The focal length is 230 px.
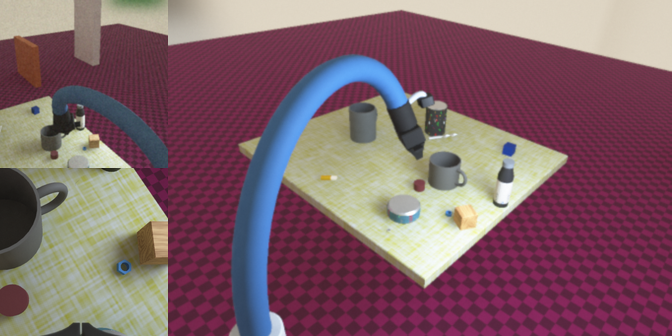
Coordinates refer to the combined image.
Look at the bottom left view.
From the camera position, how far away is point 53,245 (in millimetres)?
278

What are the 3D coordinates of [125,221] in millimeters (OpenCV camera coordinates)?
(56, -41, 300)

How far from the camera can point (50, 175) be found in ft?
0.982

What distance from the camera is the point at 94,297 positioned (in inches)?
10.65

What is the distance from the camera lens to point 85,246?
0.284m

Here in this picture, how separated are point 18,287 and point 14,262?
2.6 cm

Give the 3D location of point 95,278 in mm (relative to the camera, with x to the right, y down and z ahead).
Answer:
(14, 32, 276)

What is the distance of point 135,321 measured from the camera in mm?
271

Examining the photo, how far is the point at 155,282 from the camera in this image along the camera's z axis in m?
0.286

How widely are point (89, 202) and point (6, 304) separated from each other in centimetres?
16.2

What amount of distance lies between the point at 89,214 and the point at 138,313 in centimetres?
14.0

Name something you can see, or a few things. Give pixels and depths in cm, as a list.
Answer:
- cube (162,243): 25.3 cm
- nut (127,265): 28.1 cm
- mug (0,214): 27.3 cm
- cylinder (12,300): 23.5 cm

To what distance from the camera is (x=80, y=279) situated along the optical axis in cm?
27.3

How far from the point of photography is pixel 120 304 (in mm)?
274
